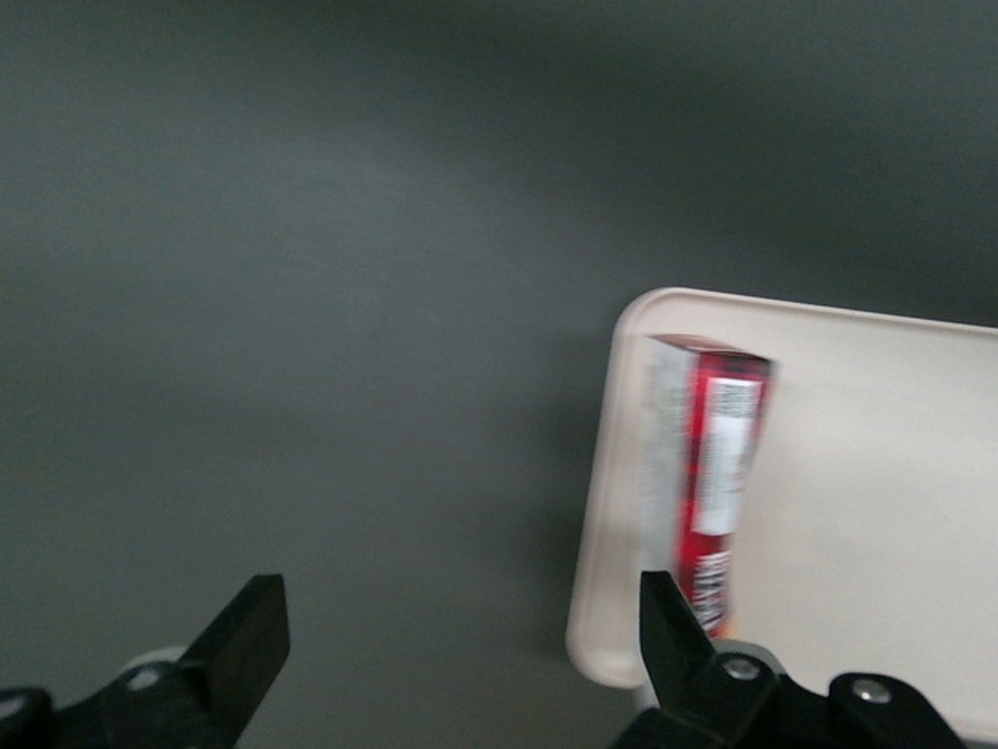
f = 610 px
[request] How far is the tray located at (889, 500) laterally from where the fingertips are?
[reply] Right 26.2 centimeters.
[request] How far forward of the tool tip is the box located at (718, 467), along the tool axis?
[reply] 12.6 centimeters.
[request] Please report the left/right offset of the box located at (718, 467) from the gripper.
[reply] Right 11.6 centimeters.
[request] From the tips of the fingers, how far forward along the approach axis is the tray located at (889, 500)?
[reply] 21.5 centimeters.
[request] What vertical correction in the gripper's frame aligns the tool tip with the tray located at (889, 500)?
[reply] Down 6.0 centimeters.
